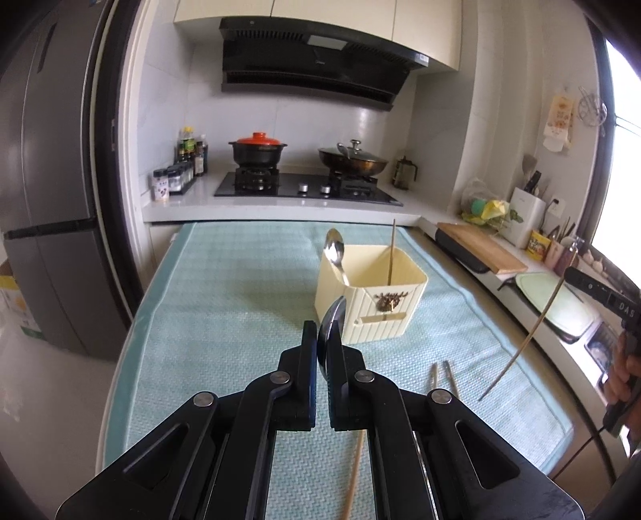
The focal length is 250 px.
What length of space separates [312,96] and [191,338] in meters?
1.259

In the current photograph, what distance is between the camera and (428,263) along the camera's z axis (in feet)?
2.360

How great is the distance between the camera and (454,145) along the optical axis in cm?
94.9

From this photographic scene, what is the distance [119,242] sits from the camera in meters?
0.637

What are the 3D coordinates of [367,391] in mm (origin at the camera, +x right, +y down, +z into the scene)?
(16, 42, 73)

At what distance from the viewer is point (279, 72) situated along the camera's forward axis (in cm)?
87.8

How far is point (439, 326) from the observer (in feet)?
1.570

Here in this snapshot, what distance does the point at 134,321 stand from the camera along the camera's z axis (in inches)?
14.41

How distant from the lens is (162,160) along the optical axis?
0.801 metres

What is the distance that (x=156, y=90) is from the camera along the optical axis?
0.576 metres

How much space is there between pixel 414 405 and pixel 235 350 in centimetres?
35.4

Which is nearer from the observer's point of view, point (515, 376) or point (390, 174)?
point (515, 376)

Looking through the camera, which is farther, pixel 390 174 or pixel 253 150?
pixel 390 174

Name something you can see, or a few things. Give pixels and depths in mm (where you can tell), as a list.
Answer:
- red-lidded pot (258, 152): 894 mm
- wok (353, 158)
- metal spoon (333, 320)
- mat (224, 303): 457 mm
- cream utensil holder (372, 308): 372 mm
- fridge (48, 199)

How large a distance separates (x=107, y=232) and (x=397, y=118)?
1.544m

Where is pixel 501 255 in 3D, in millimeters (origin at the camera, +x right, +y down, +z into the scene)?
(611, -34, 663)

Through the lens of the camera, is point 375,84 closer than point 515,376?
No

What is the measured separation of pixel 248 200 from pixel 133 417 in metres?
0.726
